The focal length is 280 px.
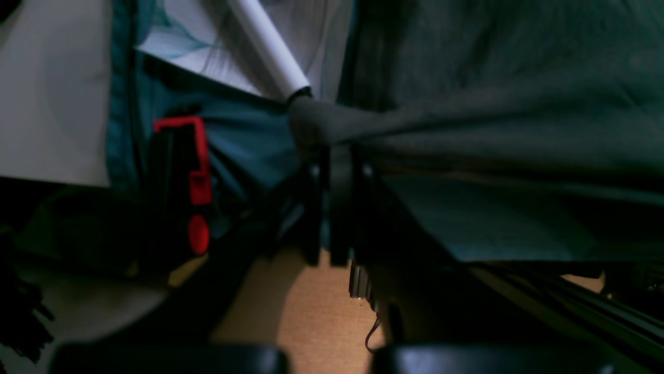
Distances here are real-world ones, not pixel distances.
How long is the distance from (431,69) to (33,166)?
27.3cm

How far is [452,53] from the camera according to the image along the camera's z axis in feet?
0.564

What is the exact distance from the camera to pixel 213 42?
0.181 meters

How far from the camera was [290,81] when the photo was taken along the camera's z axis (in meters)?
0.171

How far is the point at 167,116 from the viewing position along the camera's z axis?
0.596 ft

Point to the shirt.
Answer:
[332, 124]

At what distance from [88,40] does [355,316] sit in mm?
961

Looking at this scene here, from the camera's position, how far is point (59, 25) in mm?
185

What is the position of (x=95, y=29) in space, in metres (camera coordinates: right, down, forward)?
(-0.162, -0.107, 0.185)

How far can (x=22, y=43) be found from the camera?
0.609ft

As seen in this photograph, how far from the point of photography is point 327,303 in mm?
953

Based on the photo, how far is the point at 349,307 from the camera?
3.130ft

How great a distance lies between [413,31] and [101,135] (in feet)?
0.703

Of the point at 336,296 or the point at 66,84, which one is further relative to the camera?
the point at 336,296

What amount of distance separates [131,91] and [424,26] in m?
0.192

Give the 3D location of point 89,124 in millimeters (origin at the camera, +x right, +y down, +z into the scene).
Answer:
(-167, -44, 188)

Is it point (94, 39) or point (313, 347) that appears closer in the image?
point (94, 39)
